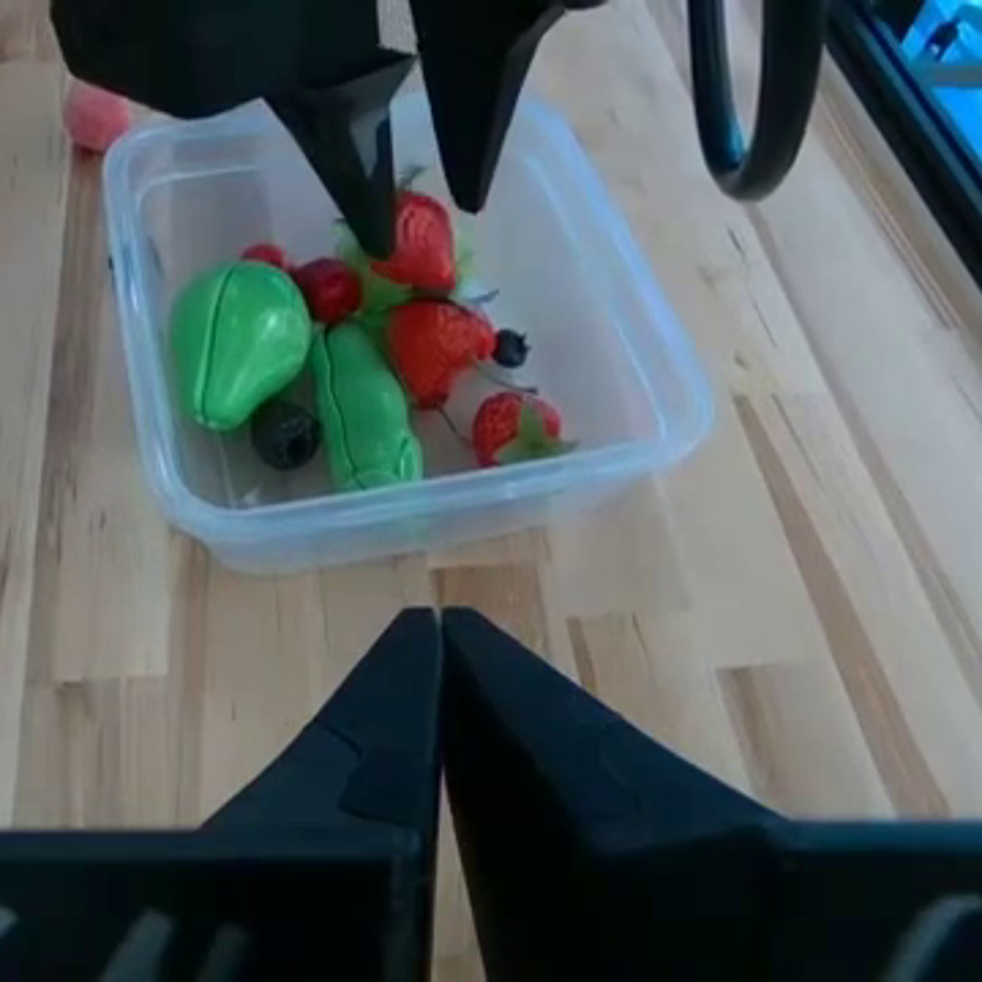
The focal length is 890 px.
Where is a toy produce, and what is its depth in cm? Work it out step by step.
Location: (241, 317)
Endpoints: (187, 286), (277, 392)
Size in the image = √((277 − 187)² + (392 − 286)²) = 139 px
True size ≈ 4.9 cm
Depth = focal length × true size / size in the image = 890 × 4.9 / 139 = 31.4 cm
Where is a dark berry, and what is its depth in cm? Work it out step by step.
Location: (282, 426)
Endpoints: (259, 409), (309, 459)
Size in the image = √((309 − 259)² + (459 − 409)²) = 71 px
True size ≈ 2.5 cm
Depth = focal length × true size / size in the image = 890 × 2.5 / 71 = 31.3 cm
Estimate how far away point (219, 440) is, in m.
0.326
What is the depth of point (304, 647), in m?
0.290
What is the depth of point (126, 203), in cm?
30.2
